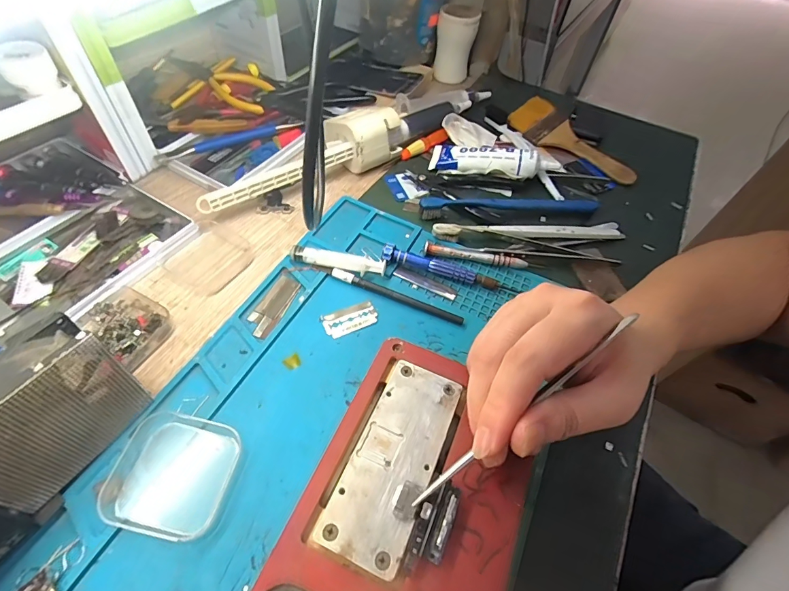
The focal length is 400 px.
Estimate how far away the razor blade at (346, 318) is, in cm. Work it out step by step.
Edges: (324, 329), (375, 310)
True size across the line of sight ≈ 4.4 cm
Size in the image = √((375 − 324)² + (329 − 310)²) = 54 px
Depth = focal length × true size / size in the image = 400 × 4.4 / 54 = 32.6 cm
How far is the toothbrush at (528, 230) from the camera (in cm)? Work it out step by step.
Edges: (431, 232), (621, 232)
True size across the line of sight ≈ 18.2 cm
Size in the image = 621 − 431 = 190 px
Depth = focal length × true size / size in the image = 400 × 18.2 / 190 = 38.3 cm
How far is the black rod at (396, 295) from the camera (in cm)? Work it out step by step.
Edges: (330, 271), (464, 322)
True size across the line of sight ≈ 11.9 cm
Size in the image = √((464 − 330)² + (322 − 271)²) = 143 px
Depth = focal length × true size / size in the image = 400 × 11.9 / 143 = 33.3 cm
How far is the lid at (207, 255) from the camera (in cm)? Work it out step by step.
Edges: (235, 233), (182, 287)
True size across the line of sight ≈ 6.7 cm
Size in the image = √((235 − 182)² + (287 − 233)²) = 76 px
Depth = focal length × true size / size in the image = 400 × 6.7 / 76 = 35.3 cm
